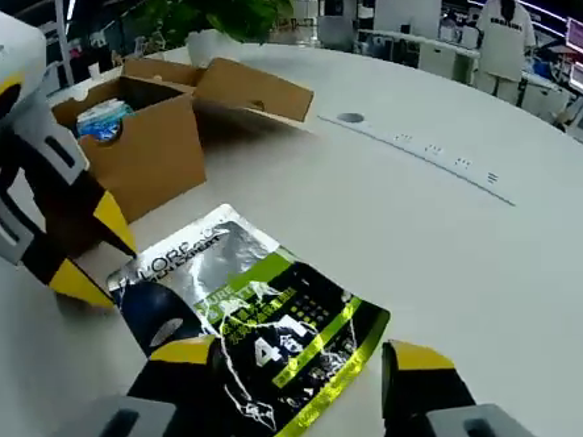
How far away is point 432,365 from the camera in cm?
8.1

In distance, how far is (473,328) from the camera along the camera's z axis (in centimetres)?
14.2

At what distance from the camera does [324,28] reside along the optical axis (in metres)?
2.907

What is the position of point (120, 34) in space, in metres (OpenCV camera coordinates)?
(-4.057, -4.246, 4.497)

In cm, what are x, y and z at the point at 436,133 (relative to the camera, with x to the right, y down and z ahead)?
(21.2, -12.4, 35.4)

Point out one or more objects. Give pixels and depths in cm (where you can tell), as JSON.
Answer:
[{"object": "white table", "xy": [552, 266]}, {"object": "cardboard box", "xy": [152, 141], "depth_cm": 20.0}]

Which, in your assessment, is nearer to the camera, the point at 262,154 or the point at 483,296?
the point at 483,296

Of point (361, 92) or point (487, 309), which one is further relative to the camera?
point (361, 92)

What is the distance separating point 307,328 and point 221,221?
0.113 metres

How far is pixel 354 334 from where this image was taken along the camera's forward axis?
0.145 m

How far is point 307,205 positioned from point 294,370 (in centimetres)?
13.8

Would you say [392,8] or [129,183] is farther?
[392,8]

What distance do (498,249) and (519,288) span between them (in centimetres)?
4.3

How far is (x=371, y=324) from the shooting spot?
0.488ft

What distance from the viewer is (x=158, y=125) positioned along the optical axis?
197 mm

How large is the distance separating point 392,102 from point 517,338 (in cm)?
44.0

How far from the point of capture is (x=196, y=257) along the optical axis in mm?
188

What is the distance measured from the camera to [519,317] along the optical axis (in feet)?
0.458
